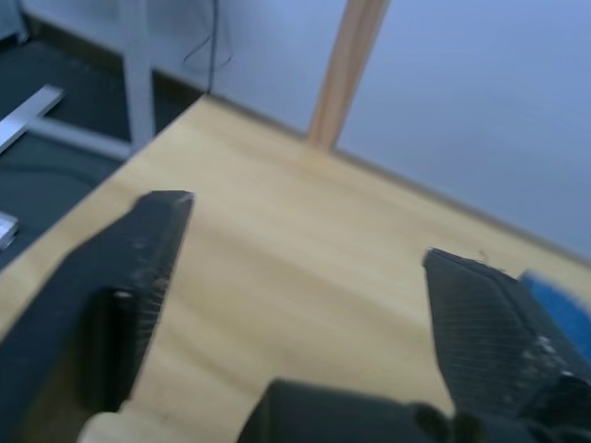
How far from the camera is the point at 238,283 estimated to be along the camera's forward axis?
0.23 metres

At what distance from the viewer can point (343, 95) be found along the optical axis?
11.21 inches

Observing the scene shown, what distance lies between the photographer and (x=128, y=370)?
0.07 m

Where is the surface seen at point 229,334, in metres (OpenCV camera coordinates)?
(-0.033, 0.056, 0.203)

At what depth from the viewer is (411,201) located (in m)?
0.27

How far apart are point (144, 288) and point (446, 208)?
0.23 metres

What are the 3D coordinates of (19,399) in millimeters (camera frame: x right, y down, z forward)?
(-38, 25, 55)

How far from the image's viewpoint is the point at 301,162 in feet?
0.96

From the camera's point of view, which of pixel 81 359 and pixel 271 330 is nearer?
pixel 81 359

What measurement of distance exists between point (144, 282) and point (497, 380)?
0.06 metres

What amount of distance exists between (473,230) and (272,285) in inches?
4.98

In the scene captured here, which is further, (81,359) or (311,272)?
(311,272)

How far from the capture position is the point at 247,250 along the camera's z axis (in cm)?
24.1

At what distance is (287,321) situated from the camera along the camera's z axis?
208 mm

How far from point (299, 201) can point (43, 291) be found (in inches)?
8.13

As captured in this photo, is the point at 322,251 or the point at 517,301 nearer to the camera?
the point at 517,301

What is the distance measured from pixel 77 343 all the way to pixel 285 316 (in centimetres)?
14.9

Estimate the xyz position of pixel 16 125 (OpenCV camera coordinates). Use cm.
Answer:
(-90.4, -31.1, 128.5)

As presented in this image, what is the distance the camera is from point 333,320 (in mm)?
208

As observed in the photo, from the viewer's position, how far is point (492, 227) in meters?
0.25
